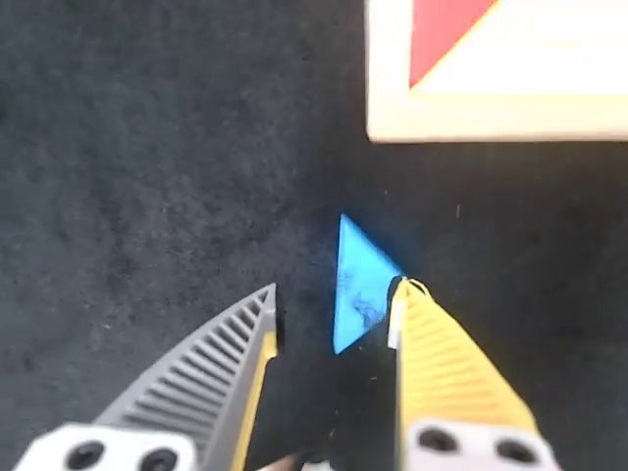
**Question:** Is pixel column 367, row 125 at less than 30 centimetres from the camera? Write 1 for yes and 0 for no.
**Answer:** 1

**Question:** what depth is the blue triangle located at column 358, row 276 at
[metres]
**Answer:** approx. 0.146 metres

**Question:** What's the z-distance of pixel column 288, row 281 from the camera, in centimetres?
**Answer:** approx. 15.2 centimetres

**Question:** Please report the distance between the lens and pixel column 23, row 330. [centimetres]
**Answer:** approx. 16.1 centimetres

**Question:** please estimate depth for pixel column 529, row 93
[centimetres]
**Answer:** approx. 12.4 centimetres

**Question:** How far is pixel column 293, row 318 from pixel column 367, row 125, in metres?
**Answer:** approx. 0.071 metres

